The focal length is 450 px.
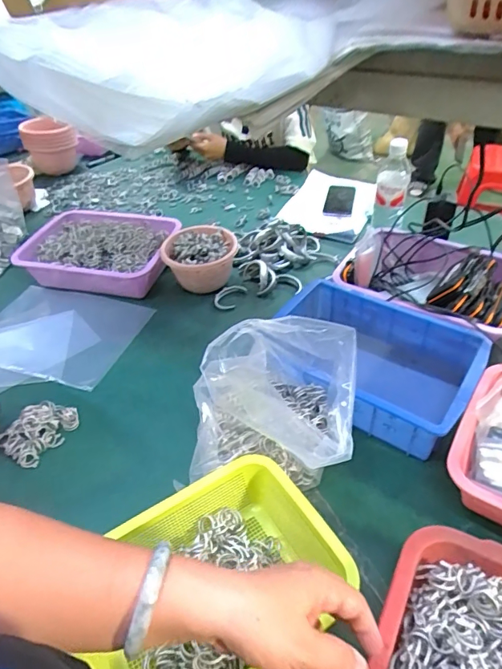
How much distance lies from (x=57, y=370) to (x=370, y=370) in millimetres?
519

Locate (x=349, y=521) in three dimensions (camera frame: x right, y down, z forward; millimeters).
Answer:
(119, 226, 545)

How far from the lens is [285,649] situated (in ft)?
0.87

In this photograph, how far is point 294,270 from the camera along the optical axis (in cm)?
94.7

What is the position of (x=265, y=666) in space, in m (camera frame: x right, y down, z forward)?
(0.008, 0.196, 0.264)

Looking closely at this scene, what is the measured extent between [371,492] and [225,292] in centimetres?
48.1

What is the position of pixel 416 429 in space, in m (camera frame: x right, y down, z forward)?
(0.209, 0.120, 0.566)

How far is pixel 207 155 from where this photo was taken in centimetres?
128.6

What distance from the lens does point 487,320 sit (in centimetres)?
68.9

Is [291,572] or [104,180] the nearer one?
[291,572]

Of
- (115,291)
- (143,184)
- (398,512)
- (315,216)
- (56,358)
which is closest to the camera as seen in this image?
(398,512)

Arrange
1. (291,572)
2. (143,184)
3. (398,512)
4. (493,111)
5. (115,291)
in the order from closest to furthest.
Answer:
(291,572)
(493,111)
(398,512)
(115,291)
(143,184)

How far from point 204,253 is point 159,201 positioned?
1.310 feet

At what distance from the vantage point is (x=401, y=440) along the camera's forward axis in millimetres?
603

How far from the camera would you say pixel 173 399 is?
71.0 cm

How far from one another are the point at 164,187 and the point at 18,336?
2.024 ft

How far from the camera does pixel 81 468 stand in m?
0.63

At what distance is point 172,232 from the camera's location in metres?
0.92

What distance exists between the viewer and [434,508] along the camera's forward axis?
1.798 ft

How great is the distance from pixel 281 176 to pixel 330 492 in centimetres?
93.1

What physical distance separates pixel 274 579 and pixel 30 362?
0.65 metres

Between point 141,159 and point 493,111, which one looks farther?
point 141,159

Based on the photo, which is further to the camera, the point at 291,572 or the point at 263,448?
the point at 263,448
